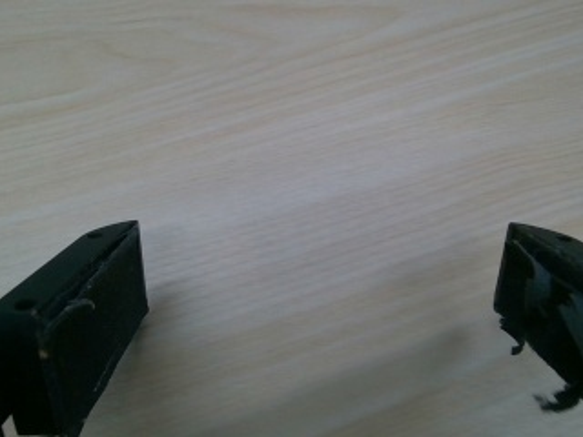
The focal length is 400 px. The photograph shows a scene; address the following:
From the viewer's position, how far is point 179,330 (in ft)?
0.34

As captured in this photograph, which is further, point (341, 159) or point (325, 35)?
point (325, 35)

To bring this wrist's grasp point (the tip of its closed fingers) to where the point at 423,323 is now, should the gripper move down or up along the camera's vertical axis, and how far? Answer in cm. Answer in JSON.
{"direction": "down", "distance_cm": 2.1}

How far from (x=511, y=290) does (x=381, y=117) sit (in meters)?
0.08

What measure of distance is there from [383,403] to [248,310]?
0.04 meters

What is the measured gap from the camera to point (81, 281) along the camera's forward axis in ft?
0.22

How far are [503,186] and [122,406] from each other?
0.422 feet

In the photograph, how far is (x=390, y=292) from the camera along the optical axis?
11.1cm

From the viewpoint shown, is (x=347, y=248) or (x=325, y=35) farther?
(x=325, y=35)

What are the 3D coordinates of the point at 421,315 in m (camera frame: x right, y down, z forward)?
(0.036, 0.027, 0.109)

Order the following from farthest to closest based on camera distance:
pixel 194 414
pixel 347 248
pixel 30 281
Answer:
pixel 347 248, pixel 194 414, pixel 30 281

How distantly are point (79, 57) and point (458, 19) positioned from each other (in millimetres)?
152

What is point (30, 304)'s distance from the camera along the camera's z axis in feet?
0.20

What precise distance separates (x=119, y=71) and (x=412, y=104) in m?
0.11

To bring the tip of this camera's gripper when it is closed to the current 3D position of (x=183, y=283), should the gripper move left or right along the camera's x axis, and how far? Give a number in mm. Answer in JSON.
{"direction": "left", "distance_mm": 37}

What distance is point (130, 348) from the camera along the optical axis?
10.0 centimetres

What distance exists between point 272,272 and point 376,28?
4.41 inches

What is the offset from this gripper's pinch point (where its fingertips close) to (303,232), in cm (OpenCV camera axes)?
(-0.4, -0.3, 0.4)

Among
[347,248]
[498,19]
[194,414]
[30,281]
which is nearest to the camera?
[30,281]

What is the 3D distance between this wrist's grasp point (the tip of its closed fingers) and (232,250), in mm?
25

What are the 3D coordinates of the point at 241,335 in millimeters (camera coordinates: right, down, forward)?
(-13, 31, 103)

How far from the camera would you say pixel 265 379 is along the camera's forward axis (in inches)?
3.89

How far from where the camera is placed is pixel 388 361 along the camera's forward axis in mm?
103

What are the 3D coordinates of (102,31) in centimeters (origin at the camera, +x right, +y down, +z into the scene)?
(-7.2, -7.2, 14.9)

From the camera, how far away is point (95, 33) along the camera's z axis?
0.15 metres

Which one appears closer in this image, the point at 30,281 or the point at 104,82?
the point at 30,281

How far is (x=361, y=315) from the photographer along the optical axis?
108 mm
